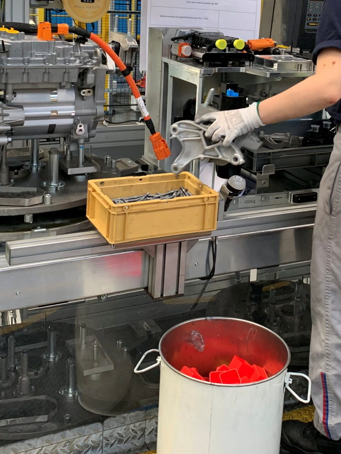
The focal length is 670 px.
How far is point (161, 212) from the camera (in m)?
1.842
